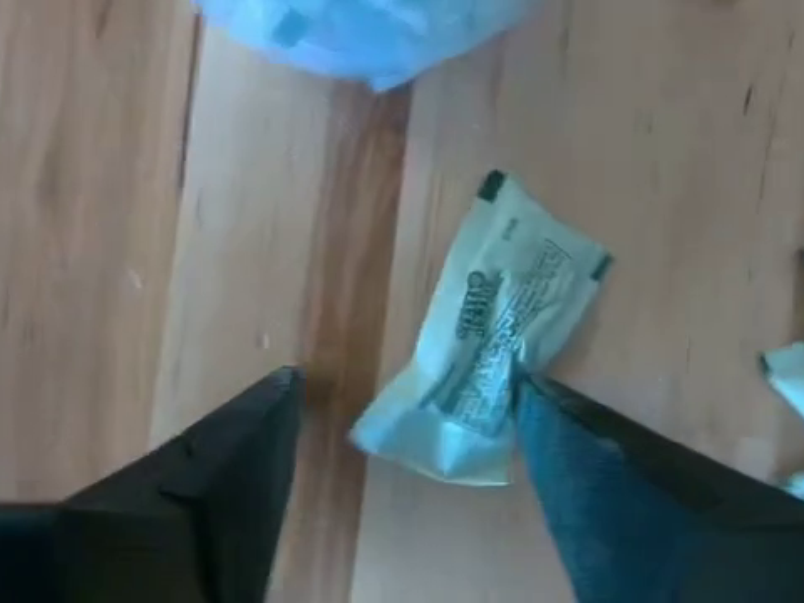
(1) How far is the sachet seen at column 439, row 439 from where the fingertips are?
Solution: The sachet seen at column 439, row 439 lies roughly 0.9 centimetres from the fingertips.
